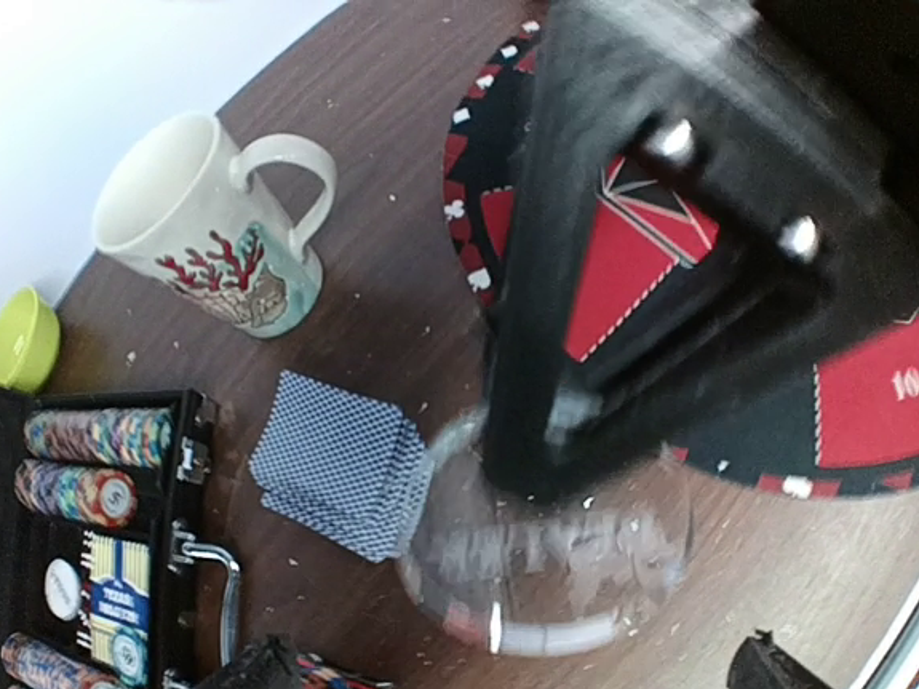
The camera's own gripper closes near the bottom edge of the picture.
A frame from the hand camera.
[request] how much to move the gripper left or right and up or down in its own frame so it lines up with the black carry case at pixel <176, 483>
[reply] 20.8 cm to the left, 8.0 cm down.
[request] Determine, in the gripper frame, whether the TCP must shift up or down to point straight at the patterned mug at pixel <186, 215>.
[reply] Up.
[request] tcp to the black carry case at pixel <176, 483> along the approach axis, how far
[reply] About 17.1 cm.
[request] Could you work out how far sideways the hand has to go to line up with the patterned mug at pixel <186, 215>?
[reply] 15.7 cm to the left.
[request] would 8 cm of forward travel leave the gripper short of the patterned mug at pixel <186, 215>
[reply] Yes.
